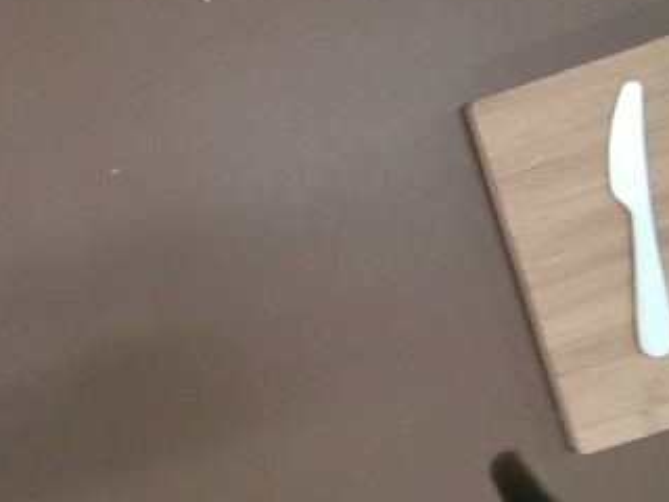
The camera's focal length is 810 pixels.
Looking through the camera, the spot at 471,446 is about 54.9 centimeters away.
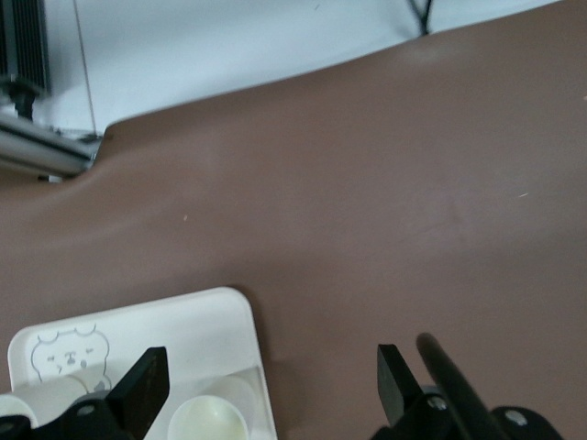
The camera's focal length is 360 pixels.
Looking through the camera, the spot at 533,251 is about 37.5 centimeters away.
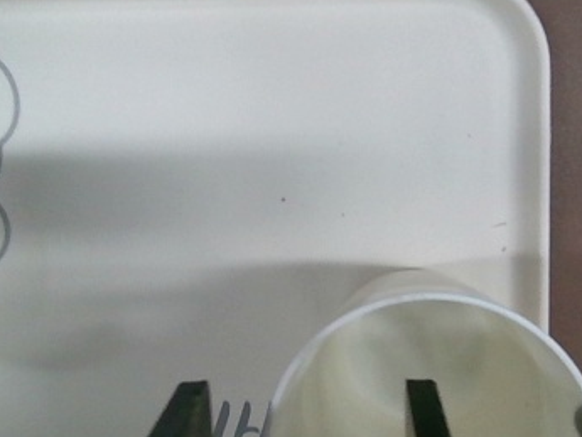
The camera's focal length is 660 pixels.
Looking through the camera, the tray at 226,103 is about 22.7 centimeters away.
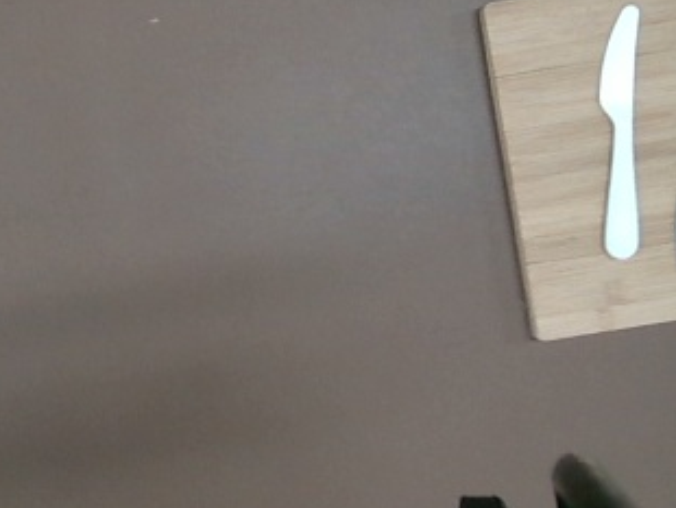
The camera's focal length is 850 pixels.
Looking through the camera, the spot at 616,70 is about 58.7 centimeters away.
